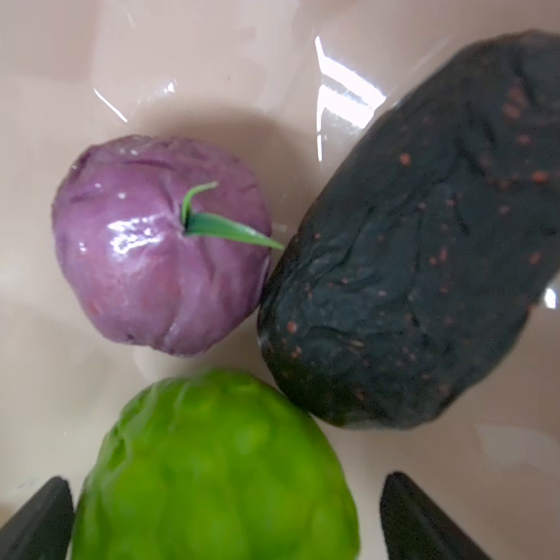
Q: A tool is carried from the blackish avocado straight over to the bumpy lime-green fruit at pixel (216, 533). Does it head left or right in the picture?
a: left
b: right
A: a
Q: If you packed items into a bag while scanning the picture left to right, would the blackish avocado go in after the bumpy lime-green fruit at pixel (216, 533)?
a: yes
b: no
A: a
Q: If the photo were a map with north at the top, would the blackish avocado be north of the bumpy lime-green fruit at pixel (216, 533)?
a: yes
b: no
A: a
